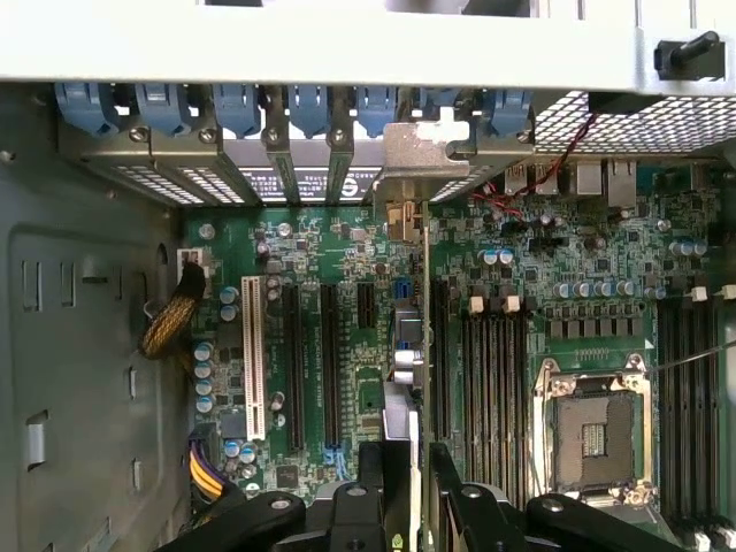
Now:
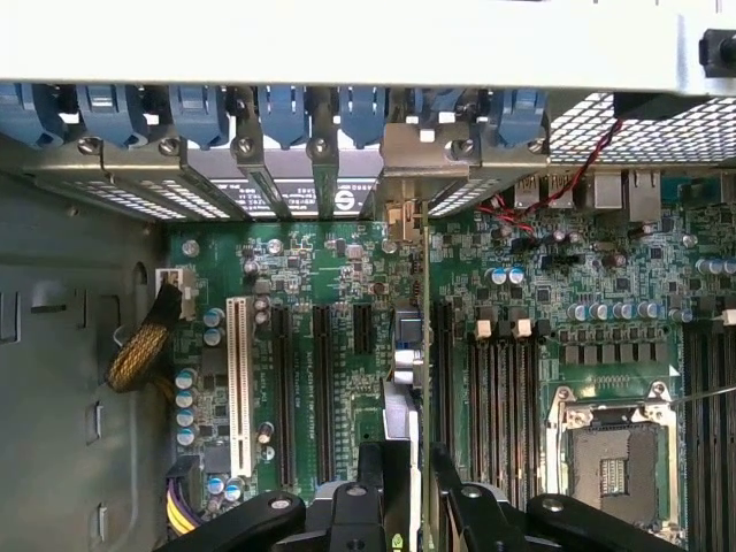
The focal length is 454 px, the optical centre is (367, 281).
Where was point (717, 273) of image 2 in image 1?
[688, 254]
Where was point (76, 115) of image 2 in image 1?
[127, 108]
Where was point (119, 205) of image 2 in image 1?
[149, 189]
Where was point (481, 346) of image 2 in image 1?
[474, 321]
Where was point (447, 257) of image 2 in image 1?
[443, 239]
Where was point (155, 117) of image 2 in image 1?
[196, 110]
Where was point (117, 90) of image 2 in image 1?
[170, 87]
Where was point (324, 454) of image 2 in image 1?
[331, 421]
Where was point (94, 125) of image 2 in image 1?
[149, 117]
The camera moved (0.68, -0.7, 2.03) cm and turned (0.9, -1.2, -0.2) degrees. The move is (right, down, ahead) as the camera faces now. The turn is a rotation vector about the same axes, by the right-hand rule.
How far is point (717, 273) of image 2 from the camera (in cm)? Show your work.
In image 1: (688, 254)
Lens distortion: small
Without the rotation = (688, 254) rotated by (-0.9, 1.2, 0.2) degrees = (702, 262)
Disparity in x = 702 - 717 = -15 px
Pixels from centre = 702 - 367 = 335 px
Depth = (focal length * move right - pixels from centre * move ahead) / disparity = (454 * 0.68 - 335 * 2.03) / (-15) = (308.72 - 680.05) / (-15) = -371.33 / (-15) = 24.8 cm
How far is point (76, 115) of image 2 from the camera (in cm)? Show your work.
In image 1: (127, 108)
Lens distortion: small
Without the rotation = (127, 108) rotated by (-0.9, 1.2, 0.2) degrees = (141, 117)
Disparity in x = 141 - 76 = 65 px
Pixels from centre = 141 - 367 = -226 px
Depth = (focal length * move right - pixels from centre * move ahead) / disparity = (454 * 0.68 - (-226) * 2.03) / 65 = (308.72 - (-458.78)) / 65 = 767.5 / 65 = 11.8 cm
